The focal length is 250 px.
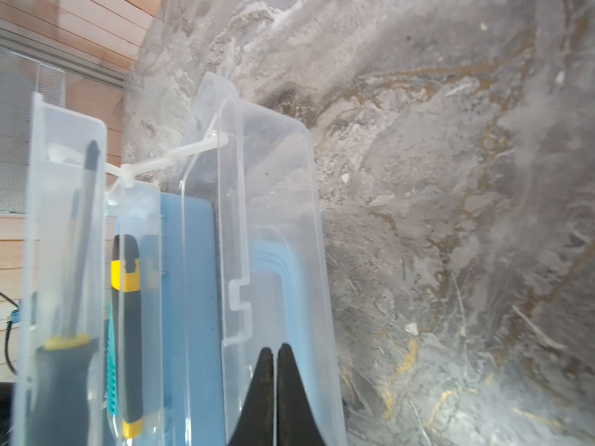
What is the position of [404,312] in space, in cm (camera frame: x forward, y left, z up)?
(13.7, -5.4, -4.3)

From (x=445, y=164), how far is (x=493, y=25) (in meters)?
0.056

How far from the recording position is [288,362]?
0.082m

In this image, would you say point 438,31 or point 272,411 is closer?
point 272,411

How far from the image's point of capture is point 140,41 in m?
0.573

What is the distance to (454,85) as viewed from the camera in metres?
0.124

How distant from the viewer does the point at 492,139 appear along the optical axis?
115mm

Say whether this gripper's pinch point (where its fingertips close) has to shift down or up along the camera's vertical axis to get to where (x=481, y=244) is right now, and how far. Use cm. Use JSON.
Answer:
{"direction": "up", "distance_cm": 4.0}

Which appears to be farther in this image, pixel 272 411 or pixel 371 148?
pixel 371 148

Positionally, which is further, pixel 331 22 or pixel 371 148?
pixel 331 22

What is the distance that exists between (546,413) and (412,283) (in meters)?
0.058

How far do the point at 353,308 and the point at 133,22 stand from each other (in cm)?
72.0

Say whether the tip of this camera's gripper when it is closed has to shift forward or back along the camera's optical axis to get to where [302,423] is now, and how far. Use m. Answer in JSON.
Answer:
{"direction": "back", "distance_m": 0.033}

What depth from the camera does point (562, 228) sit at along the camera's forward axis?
0.334 ft

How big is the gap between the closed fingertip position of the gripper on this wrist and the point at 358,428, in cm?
9.7

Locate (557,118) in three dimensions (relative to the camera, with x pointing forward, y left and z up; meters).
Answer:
(0.103, -0.095, 0.036)

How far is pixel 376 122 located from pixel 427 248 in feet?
0.233

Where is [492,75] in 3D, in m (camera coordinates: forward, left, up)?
(0.115, -0.082, 0.059)

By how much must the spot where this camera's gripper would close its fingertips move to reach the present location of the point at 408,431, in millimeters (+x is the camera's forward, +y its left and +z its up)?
(40, -67, -49)

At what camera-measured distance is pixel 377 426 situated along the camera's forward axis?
14.5 cm

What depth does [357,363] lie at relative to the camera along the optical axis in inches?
6.04

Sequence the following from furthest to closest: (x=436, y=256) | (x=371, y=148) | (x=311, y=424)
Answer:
(x=371, y=148) > (x=436, y=256) > (x=311, y=424)

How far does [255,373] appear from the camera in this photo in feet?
0.254

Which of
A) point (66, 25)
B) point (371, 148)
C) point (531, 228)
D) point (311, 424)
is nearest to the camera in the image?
point (311, 424)

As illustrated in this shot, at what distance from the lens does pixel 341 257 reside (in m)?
0.163

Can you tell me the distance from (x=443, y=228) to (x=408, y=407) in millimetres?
87

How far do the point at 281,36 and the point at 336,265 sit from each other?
181 mm
